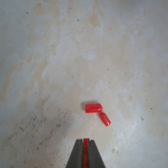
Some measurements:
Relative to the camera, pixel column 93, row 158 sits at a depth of 6.5 centimetres.
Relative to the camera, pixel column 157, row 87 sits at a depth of 14.7 centimetres.
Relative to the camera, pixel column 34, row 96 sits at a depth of 12.6 centimetres.
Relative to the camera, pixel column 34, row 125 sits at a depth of 12.1 centimetres.
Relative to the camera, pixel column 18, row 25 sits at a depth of 13.5 centimetres.
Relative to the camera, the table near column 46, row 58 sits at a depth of 13.4 centimetres.
